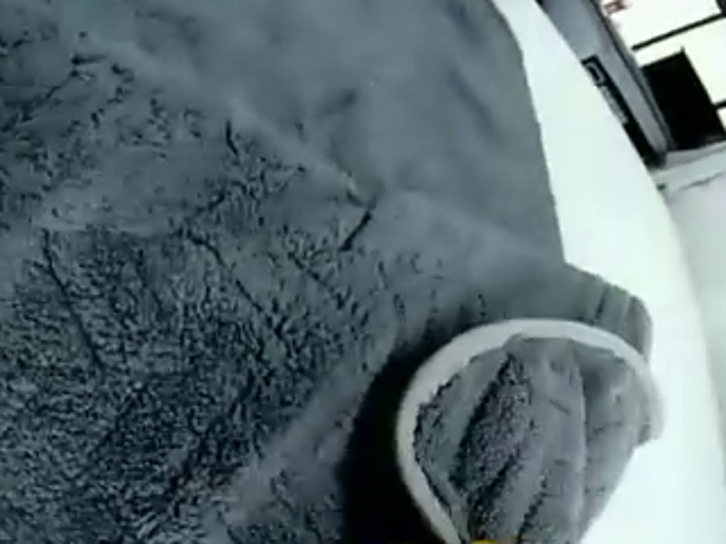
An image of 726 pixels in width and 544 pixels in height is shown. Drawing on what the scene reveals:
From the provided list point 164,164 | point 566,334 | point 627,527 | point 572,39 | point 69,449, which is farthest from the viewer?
point 572,39

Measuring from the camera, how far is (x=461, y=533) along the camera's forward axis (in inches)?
4.12

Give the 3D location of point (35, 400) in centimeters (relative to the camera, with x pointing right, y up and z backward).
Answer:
(-6.2, -2.1, -7.2)

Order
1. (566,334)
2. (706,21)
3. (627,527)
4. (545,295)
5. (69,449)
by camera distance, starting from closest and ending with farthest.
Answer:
(69,449) → (566,334) → (545,295) → (627,527) → (706,21)

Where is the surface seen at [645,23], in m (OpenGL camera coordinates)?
(2.582, 2.536, -3.622)

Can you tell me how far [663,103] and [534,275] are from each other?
3.849m

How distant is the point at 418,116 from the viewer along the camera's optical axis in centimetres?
19.3

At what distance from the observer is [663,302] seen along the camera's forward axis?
1.688 ft

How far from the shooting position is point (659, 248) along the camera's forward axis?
61.1cm

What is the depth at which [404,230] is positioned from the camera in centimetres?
14.3

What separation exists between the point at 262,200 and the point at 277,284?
0.022 meters

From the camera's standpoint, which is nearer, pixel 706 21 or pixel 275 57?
pixel 275 57

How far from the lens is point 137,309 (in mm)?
90

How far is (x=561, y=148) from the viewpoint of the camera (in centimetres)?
36.4

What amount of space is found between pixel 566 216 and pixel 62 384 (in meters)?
0.314

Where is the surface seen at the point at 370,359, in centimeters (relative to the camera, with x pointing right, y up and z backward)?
(0.2, -2.2, -12.1)

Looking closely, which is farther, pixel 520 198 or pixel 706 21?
pixel 706 21

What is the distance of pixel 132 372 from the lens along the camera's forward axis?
0.280 ft

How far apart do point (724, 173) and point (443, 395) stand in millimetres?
2719

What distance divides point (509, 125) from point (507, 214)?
7.3 centimetres

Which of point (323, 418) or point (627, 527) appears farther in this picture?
point (627, 527)

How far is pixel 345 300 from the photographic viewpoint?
0.400 ft

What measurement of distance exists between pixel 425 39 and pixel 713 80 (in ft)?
13.788
